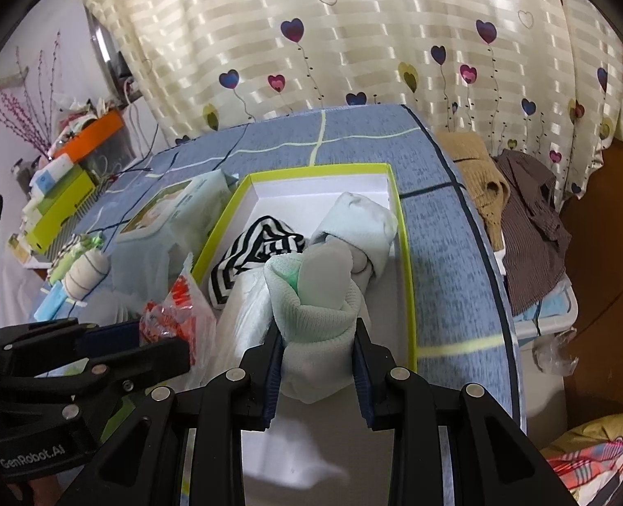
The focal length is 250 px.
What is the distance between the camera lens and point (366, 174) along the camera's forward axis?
23.9 centimetres

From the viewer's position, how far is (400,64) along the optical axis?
0.424m

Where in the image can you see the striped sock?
(86, 273)

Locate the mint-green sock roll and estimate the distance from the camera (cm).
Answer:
(316, 294), 10.5 cm

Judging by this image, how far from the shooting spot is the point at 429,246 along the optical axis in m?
0.187

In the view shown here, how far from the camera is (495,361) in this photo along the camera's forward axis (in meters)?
0.114

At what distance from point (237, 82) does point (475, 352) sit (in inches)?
24.00

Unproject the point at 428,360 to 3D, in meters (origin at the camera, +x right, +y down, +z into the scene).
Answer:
(0.072, 0.066, 0.133)

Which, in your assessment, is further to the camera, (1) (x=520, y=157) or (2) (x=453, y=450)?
(1) (x=520, y=157)

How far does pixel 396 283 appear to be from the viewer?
174 millimetres

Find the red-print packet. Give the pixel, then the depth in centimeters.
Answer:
[180, 306], 10.2 centimeters

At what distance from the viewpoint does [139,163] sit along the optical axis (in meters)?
0.580

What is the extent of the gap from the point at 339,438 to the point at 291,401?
3.7 cm

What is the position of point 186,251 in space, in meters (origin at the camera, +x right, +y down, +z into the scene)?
(-0.098, -0.001, 0.180)

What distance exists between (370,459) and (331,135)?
0.405 meters

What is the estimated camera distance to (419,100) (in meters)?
0.467

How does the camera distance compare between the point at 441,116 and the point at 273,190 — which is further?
the point at 441,116

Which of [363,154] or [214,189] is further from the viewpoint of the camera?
[363,154]

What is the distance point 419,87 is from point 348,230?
0.505m

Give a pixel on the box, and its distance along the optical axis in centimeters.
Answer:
(406, 270), 14.4 centimeters

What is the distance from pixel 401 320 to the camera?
0.499ft
